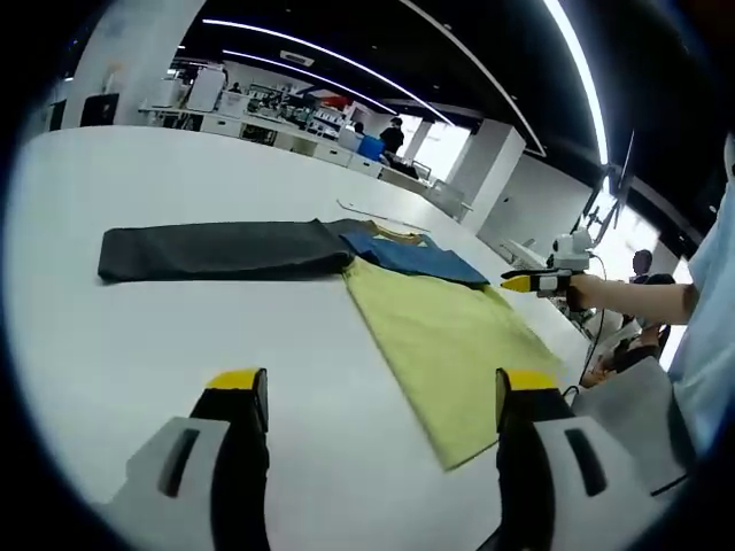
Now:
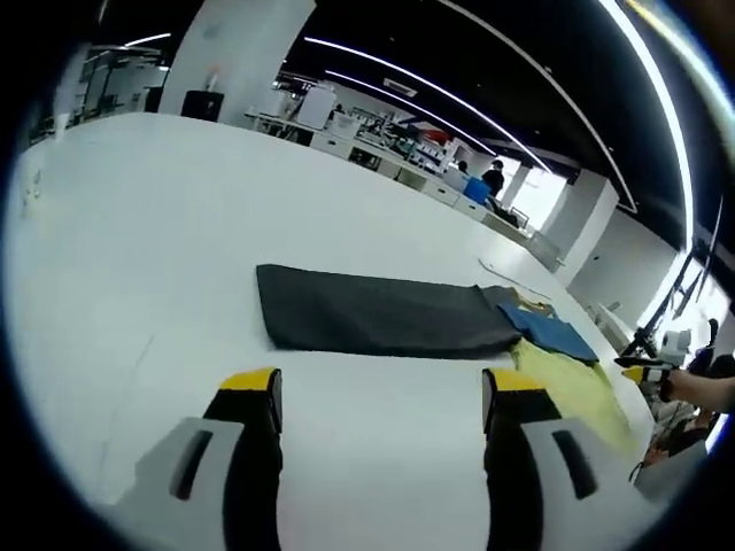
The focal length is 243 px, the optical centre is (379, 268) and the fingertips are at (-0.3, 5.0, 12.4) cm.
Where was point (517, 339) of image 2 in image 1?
[346, 258]
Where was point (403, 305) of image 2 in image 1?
[231, 242]
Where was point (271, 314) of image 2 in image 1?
[105, 261]
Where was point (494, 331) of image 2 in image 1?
[318, 254]
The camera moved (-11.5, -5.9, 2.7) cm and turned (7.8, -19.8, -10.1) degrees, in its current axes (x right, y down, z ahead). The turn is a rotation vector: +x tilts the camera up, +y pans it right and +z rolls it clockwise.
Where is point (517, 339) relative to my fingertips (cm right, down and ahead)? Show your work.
Same point in image 1: (346, 258)
Lens distortion: too large to triangulate
Depth by eye: about 26.6 cm
Right of the camera: about 17.8 cm
Down from the camera: about 9.1 cm
Offset = (right, down, depth) - fingertips = (17.8, 9.1, 26.6) - (-0.3, 5.0, 12.4) = (18.1, 4.1, 14.2) cm
Between the fingers? no
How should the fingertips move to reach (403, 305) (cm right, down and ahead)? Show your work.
Same point in image 1: (231, 242)
Lens distortion: too large to triangulate
Depth by eye: about 25.3 cm
Right of the camera = (x - centre x) * depth / focal length = (403 - 379) * 25.3 / 243 = 2.5 cm
Down from the camera = (y - centre y) * depth / focal length = (305 - 268) * 25.3 / 243 = 3.9 cm
Offset = (right, down, depth) - fingertips = (2.5, 3.9, 25.3) - (-0.3, 5.0, 12.4) = (2.8, -1.1, 12.9) cm
Between the fingers? no
